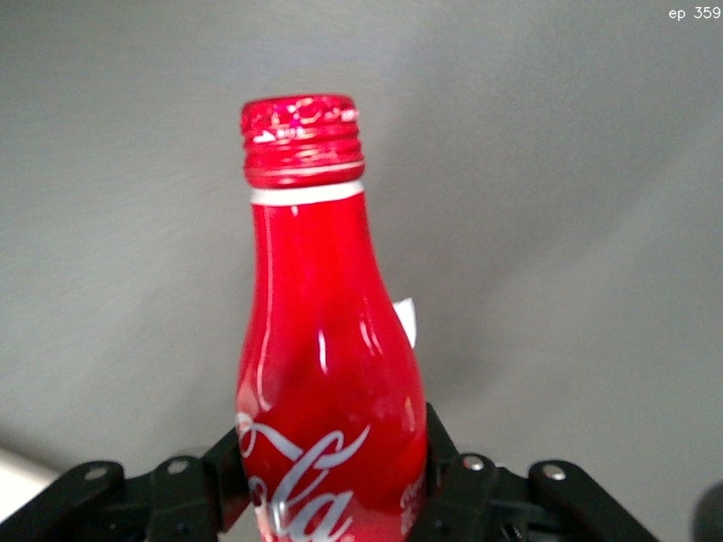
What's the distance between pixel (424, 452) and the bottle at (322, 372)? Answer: ~3.8 centimeters
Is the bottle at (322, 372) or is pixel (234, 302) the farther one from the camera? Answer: pixel (234, 302)
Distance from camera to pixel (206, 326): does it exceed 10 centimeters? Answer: yep
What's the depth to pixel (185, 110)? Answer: ~19.1 centimeters
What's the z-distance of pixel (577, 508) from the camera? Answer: ~8.6 centimeters
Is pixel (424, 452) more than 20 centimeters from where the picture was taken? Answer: nope
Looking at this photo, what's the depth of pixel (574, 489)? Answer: ~9.3 centimeters
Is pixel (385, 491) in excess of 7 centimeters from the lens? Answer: yep
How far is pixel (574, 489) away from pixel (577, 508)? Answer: ~0.7 centimeters
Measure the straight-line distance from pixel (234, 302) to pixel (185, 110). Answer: ~9.2 centimeters
